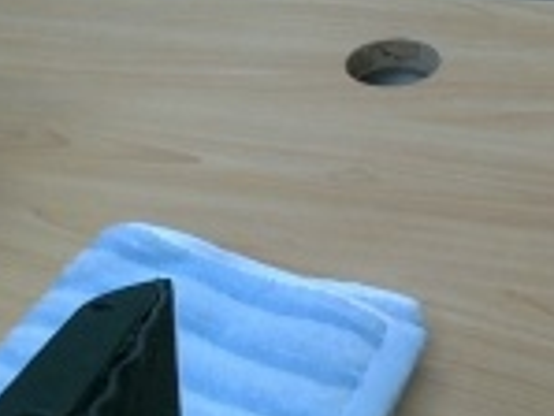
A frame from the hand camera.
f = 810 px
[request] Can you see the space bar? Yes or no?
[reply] no
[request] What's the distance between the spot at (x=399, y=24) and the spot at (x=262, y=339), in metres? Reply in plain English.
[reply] A straight line from the spot at (x=399, y=24) to the spot at (x=262, y=339) would be 0.256 metres long.
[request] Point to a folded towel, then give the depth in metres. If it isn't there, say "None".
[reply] (x=217, y=377), 0.254 metres
